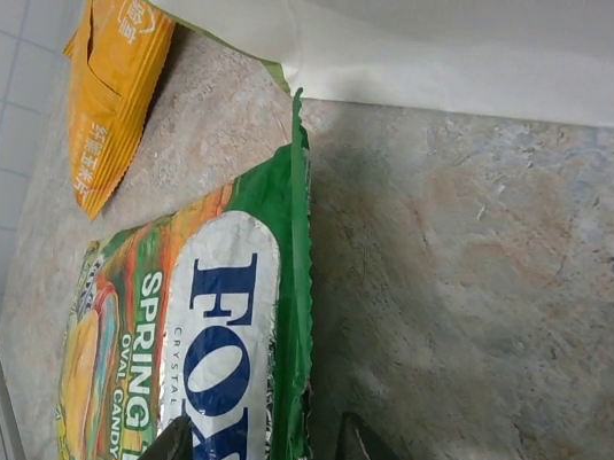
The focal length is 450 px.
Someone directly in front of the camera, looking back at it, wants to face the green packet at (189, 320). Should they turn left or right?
Right
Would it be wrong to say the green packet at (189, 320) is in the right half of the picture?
Yes
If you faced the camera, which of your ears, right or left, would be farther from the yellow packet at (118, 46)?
Left
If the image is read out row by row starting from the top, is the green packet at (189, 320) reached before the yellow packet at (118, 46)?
No
